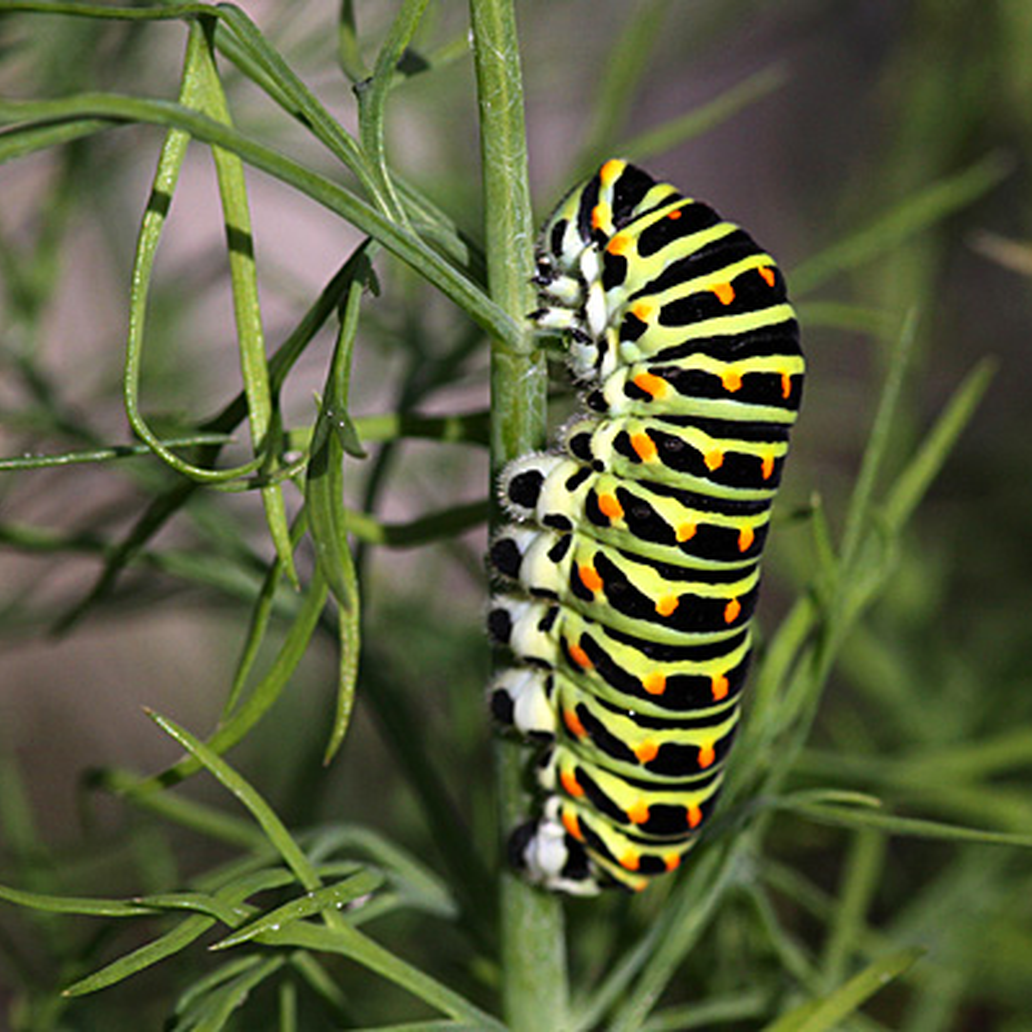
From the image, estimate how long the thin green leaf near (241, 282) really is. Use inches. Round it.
1
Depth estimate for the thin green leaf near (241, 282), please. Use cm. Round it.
11
